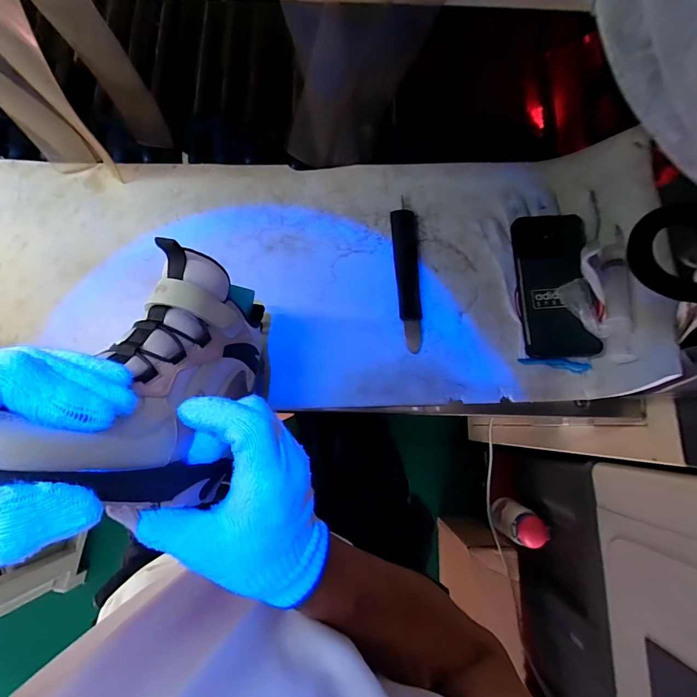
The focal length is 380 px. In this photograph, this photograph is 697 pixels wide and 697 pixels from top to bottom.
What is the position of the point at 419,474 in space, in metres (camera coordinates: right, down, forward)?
(0.205, 0.363, 1.110)

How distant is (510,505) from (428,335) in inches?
26.63

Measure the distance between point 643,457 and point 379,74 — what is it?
1.632 ft

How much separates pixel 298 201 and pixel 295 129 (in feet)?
0.252

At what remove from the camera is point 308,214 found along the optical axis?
1.531 feet

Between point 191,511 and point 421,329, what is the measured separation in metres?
0.299

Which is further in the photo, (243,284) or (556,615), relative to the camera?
(556,615)

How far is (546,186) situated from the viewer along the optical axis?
472mm

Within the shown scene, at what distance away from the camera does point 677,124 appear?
19.4cm

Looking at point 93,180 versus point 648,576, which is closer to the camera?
point 93,180

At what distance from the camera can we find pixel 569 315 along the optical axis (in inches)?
16.18

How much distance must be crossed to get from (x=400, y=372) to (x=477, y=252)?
170 millimetres

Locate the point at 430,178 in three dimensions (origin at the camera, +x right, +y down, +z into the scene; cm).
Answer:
(10.2, -21.1, 47.7)

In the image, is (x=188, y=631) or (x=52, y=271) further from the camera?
(x=52, y=271)

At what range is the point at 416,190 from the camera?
1.541 feet

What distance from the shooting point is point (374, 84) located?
14.90 inches

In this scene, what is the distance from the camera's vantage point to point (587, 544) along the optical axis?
653mm

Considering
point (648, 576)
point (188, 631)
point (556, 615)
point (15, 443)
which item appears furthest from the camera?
point (556, 615)

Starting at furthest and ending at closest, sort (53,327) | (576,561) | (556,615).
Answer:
(556,615), (576,561), (53,327)

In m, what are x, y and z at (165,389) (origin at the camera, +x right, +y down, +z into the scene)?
(-0.124, 0.028, 0.260)

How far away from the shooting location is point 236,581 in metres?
0.246

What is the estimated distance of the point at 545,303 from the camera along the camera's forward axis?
42.5 centimetres

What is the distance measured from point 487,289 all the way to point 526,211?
0.110 metres
